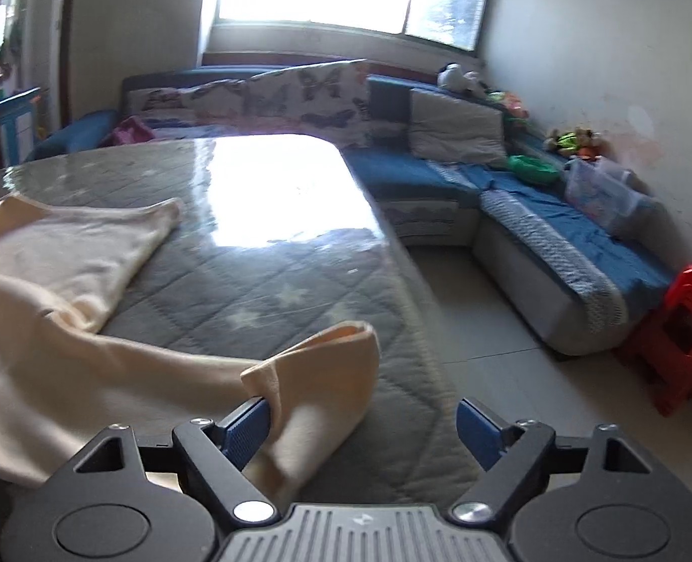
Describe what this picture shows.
A black gripper reaches over a table with a beige piece of clothing on a quilted-pattern cover, with a blue corner sofa, cushions and toys beneath a bright window behind it.
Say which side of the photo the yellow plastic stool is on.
Right side, but it's red.
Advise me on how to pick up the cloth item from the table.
Pinch a raised fold or edge of the fabric gently and lift slowly so it doesn't bunch up or drag.
Pixel <551, 35> — depth?
approximately 1823 millimetres
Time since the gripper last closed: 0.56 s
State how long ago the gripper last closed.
0.56 s
Find the depth of the sweatshirt at <52, 287>.
approximately 219 millimetres
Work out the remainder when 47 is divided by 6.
The remainder is 5, since 6 times 7 is 42.
For this image, determine the depth of the blue sofa at <539, 216>.
approximately 1384 millimetres
